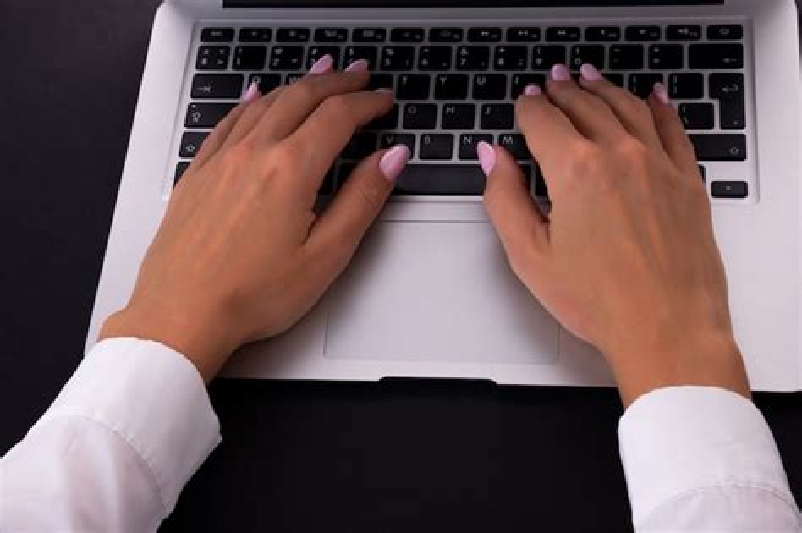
- Need depth of the white shirt cuff seen at (146, 406) from the camera. Use millimetres.
- ~641 mm.
- How far off is the function key row seen at (471, 34) from whoever took this picture in millimetres?
- ~741 mm.
- What distance is the laptop keyboard seen at (479, 90) from the camera at in millimetres?
- ~725 mm.
- How far into the scene is the spacebar key seen at (440, 180), counting from the camera in millimetres?
- ~710 mm.
- Tell me how far into the scene the point at (54, 376) sits, measured from the camera. Use millimetres.
- ~714 mm.
- Looking at this photo, what's the depth of the point at (378, 107) in millimetres?
- ~717 mm.
